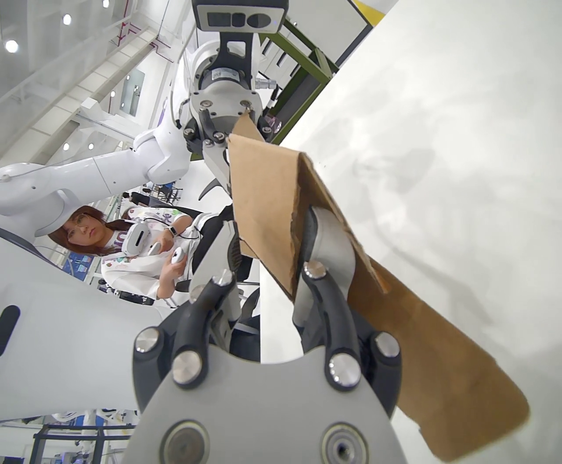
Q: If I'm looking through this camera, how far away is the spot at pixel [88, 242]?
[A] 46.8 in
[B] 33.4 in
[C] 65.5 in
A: B
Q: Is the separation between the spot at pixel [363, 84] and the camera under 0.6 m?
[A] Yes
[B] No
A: A
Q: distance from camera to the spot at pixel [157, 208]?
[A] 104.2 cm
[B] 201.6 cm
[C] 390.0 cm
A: A
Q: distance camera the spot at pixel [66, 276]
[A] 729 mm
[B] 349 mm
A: B
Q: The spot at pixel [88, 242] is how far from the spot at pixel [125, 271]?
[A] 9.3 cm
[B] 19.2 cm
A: B
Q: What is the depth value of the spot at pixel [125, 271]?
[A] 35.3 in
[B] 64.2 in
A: A
